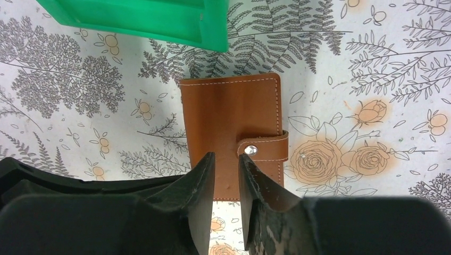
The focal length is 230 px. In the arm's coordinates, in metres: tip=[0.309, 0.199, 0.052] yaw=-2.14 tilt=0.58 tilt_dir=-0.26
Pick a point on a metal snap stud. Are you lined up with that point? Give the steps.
Metal snap stud: pixel (252, 149)
Going straight down, the gripper lands at: (234, 141)
Offset right in the picture: about 0.014 m
Offset up in the picture: about -0.003 m
Picture right, in the arm's axes = (cos(yaw), sin(yaw)) = (cos(-2.14), sin(-2.14)) = (-0.539, -0.842)
Picture up, in the arm's axes = (-sin(yaw), cos(yaw)) = (0.842, -0.539)
Move = offset right * picture right + offset up * picture up = 0.014 * (-0.539, -0.842) + (-0.003) * (0.842, -0.539) = (-0.010, -0.010) m
Target = tip + move = (0.309, 0.199) + (-0.010, -0.010) = (0.299, 0.189) m
Length of the move = sqrt((-0.010)^2 + (-0.010)^2) = 0.014 m
Lined up (within 0.02 m)? 0.014 < 0.02, so yes
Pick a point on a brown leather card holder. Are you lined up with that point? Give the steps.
Brown leather card holder: pixel (232, 112)
Going straight down, the gripper lands at: (234, 141)
Offset right in the picture: about -0.002 m
Offset up in the picture: about 0.022 m
Picture right, in the arm's axes = (cos(yaw), sin(yaw)) = (cos(-2.14), sin(-2.14)) = (-0.539, -0.842)
Picture up, in the arm's axes = (-sin(yaw), cos(yaw)) = (0.842, -0.539)
Move = offset right * picture right + offset up * picture up = -0.002 * (-0.539, -0.842) + 0.022 * (0.842, -0.539) = (0.020, -0.010) m
Target = tip + move = (0.309, 0.199) + (0.020, -0.010) = (0.329, 0.189) m
Length of the move = sqrt(0.020^2 + (-0.010)^2) = 0.022 m
Lined up (within 0.02 m)? 0.022 >= 0.02, so no
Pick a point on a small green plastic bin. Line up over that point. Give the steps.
Small green plastic bin: pixel (186, 22)
Going straight down, the gripper lands at: (234, 141)
Offset right in the picture: about -0.024 m
Offset up in the picture: about 0.082 m
Picture right, in the arm's axes = (cos(yaw), sin(yaw)) = (cos(-2.14), sin(-2.14)) = (-0.539, -0.842)
Picture up, in the arm's axes = (-sin(yaw), cos(yaw)) = (0.842, -0.539)
Move = offset right * picture right + offset up * picture up = -0.024 * (-0.539, -0.842) + 0.082 * (0.842, -0.539) = (0.082, -0.024) m
Target = tip + move = (0.309, 0.199) + (0.082, -0.024) = (0.391, 0.175) m
Length of the move = sqrt(0.082^2 + (-0.024)^2) = 0.085 m
Lined up already (within 0.02 m)? 0.085 >= 0.02, so no
